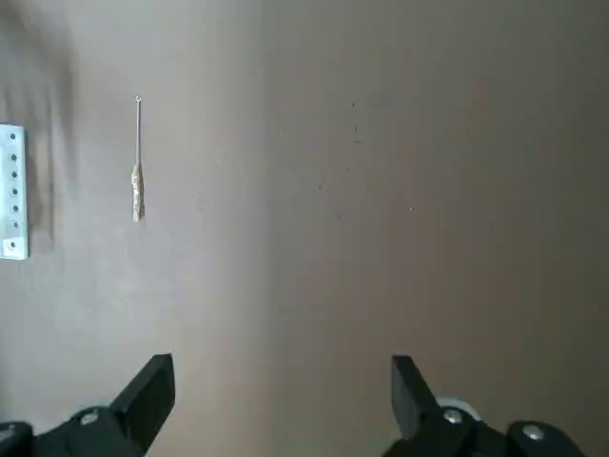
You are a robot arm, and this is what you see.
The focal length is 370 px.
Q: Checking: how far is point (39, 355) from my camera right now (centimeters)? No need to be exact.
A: 65 cm.
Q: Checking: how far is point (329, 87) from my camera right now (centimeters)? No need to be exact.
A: 55 cm.
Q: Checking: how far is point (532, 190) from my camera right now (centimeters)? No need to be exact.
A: 56 cm.
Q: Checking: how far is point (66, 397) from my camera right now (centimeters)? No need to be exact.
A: 66 cm.
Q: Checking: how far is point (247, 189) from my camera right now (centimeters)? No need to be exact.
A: 58 cm.
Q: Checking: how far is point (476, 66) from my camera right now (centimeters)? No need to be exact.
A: 54 cm.
